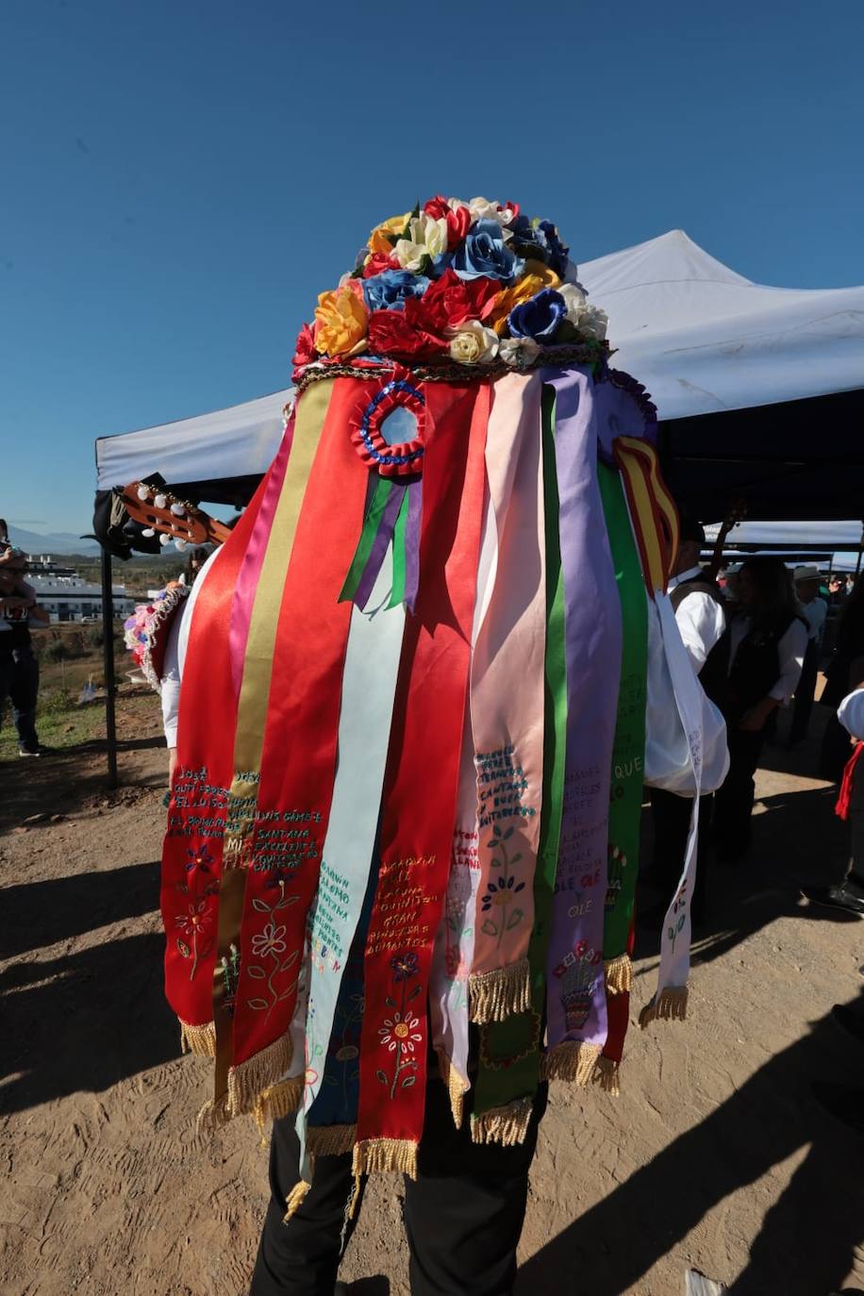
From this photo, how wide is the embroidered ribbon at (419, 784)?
I'd estimate 85 mm.
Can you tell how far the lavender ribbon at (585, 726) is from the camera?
About 906 mm.
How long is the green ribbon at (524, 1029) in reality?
Best guess, 870 mm.
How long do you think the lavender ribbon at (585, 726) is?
824 mm.
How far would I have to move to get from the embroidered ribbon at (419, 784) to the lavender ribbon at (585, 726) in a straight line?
210 mm
